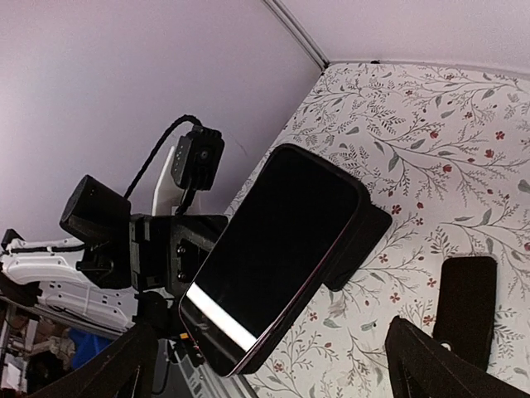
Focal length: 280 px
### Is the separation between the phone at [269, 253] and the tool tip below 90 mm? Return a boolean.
true

